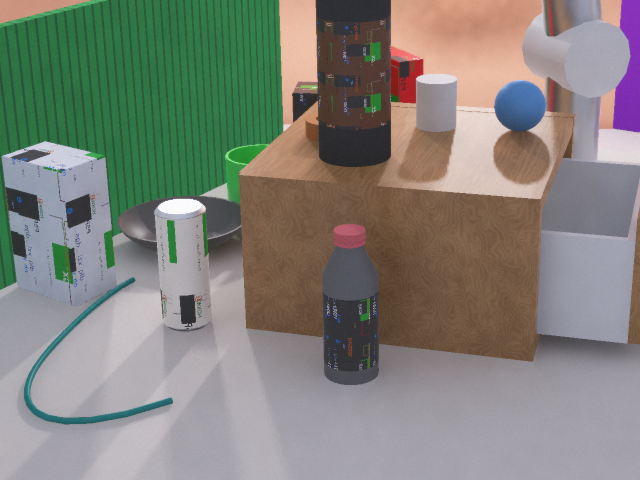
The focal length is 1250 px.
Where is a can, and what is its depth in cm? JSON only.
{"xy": [183, 264], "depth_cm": 130.2}
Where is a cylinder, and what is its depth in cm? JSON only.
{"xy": [436, 102], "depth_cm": 138.6}
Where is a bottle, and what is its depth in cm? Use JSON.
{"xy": [350, 310], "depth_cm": 118.7}
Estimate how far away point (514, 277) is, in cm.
122.7
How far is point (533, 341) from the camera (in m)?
1.246
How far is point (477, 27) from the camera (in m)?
4.514
